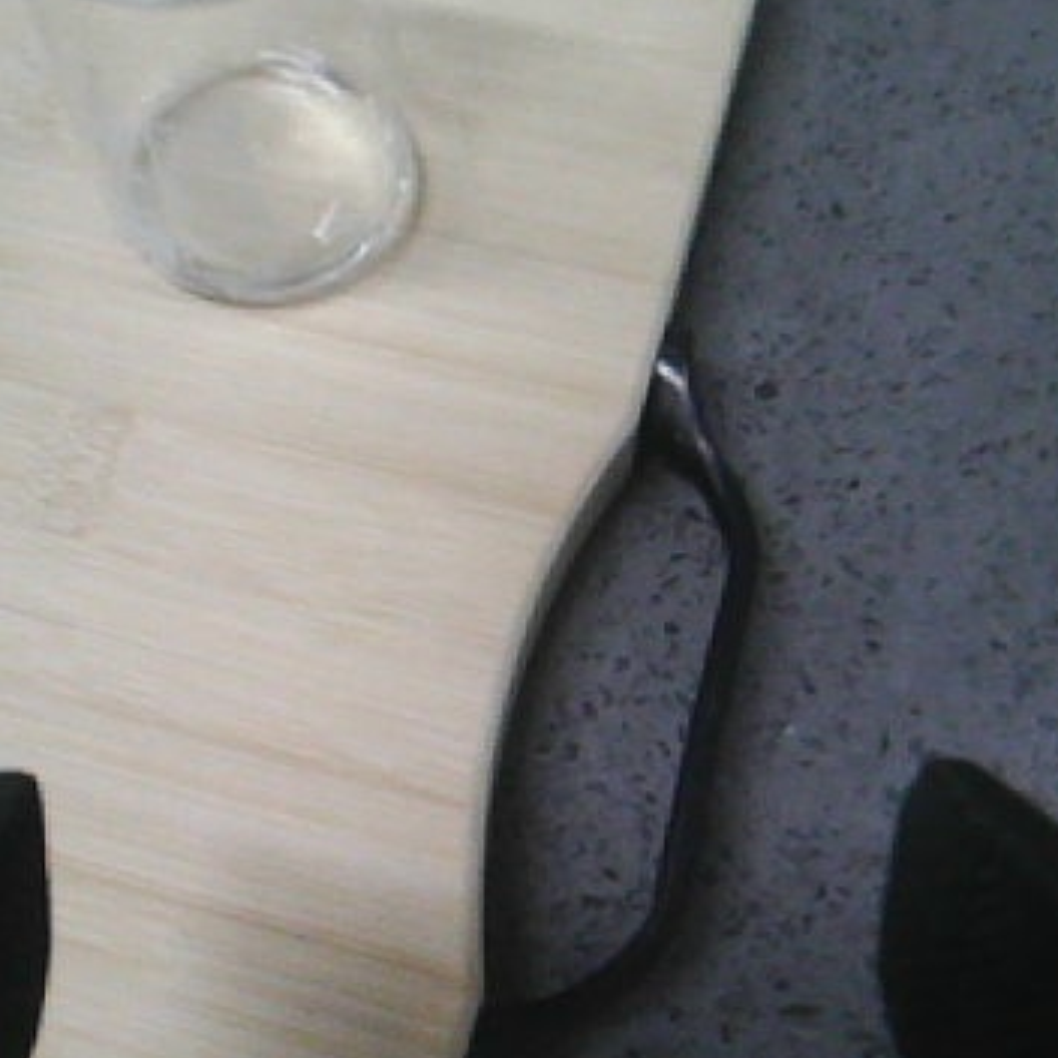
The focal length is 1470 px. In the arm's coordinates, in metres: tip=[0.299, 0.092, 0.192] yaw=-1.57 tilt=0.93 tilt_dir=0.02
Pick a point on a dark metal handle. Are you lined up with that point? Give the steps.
Dark metal handle: at (515, 1029)
Spot straight below the gripper: (522, 1036)
Gap right in the picture ≈ -0.001 m
Gap up in the picture ≈ 0.001 m
Picture right, in the arm's axes = (cos(yaw), sin(yaw)) = (cos(-1.57), sin(-1.57)) = (0.001, -1.000)
Picture up, in the arm's axes = (-sin(yaw), cos(yaw)) = (1.000, 0.001)
Move = gap right · picture right + gap up · picture up = -0.001 · (0.001, -1.000) + 0.001 · (1.000, 0.001) = (0.001, 0.001) m
New position = tip + move = (0.299, 0.092) + (0.001, 0.001) = (0.300, 0.093) m
Length of the move = √(0.001² + 0.001²) = 0.001 m
Lined up (within 0.02 m)? 0.001 < 0.02, so yes
